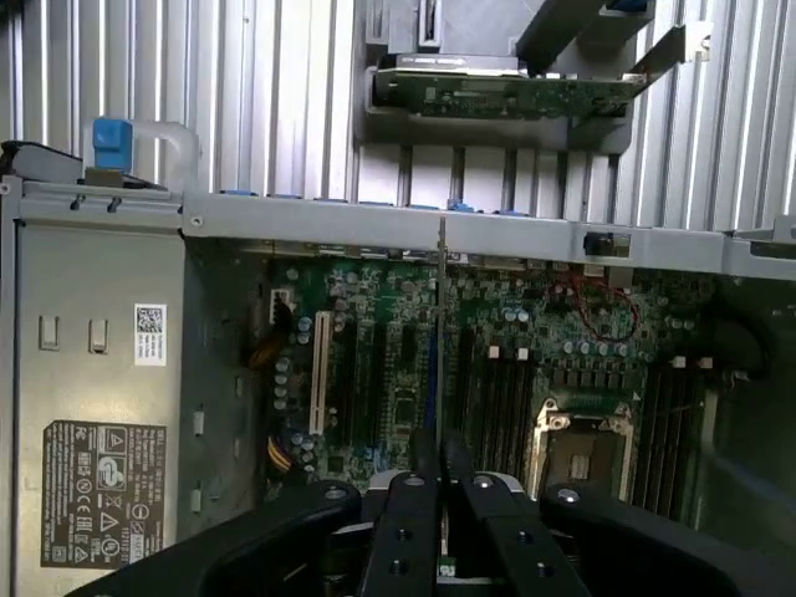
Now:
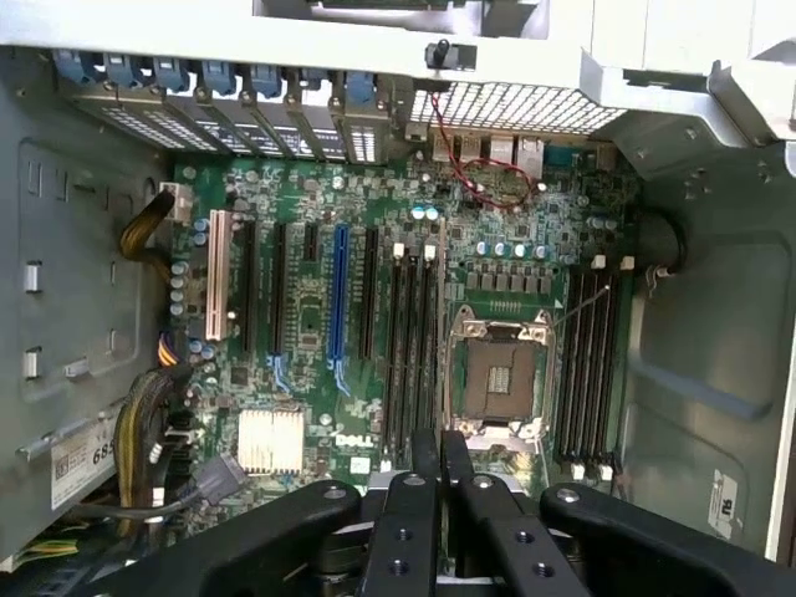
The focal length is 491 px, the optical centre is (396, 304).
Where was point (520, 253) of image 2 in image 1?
[604, 351]
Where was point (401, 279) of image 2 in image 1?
[492, 374]
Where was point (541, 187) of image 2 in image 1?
[626, 291]
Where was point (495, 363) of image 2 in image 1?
[577, 452]
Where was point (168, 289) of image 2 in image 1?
[272, 385]
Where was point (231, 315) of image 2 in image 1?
[333, 410]
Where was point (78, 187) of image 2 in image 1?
[224, 321]
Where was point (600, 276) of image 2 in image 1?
[677, 373]
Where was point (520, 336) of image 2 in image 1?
[600, 427]
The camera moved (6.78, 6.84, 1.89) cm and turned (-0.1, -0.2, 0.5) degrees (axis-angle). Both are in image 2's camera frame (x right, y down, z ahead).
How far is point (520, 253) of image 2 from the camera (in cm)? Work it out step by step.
In image 1: (604, 351)
Lens distortion: small
With the camera's turn undone = (604, 351) rotated by (0.1, 0.2, -0.5) degrees = (606, 348)
Shift in y = 348 - 253 = 95 px
Pixels from centre = 348 - 304 = 44 px
Depth = (focal length * move down - pixels from centre * move ahead) / shift = (491 * 6.84 - 44 * 1.89) / 95 = (3358.44 - 83.16) / 95 = 3275.28 / 95 = 34.5 cm
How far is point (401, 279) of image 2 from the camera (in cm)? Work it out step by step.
In image 1: (492, 374)
Lens distortion: small
With the camera's turn undone = (492, 374) rotated by (0.1, 0.2, -0.5) degrees = (494, 372)
Shift in x = 494 - 401 = 93 px
Pixels from centre = 494 - 396 = 98 px
Depth = (focal length * move right - pixels from centre * move ahead) / shift = (491 * 6.78 - 98 * 1.89) / 93 = (3328.98 - 185.22) / 93 = 3143.76 / 93 = 33.8 cm
